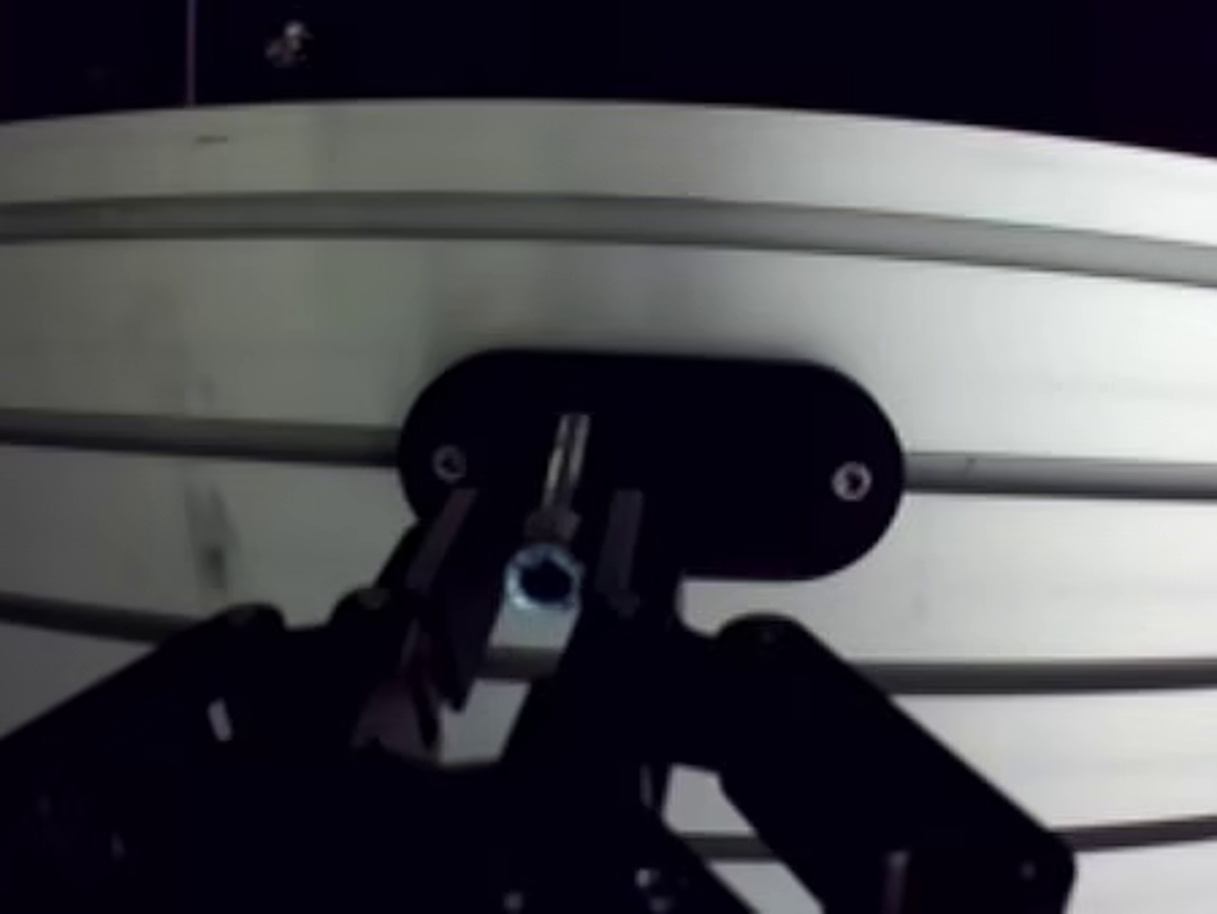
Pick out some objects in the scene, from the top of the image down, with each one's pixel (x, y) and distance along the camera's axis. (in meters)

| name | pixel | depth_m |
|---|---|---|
| silver metal bolt | [288, 47] | 0.194 |
| black oval plate | [746, 470] | 0.209 |
| silver metal bolt | [852, 481] | 0.210 |
| silver metal bolt | [543, 576] | 0.169 |

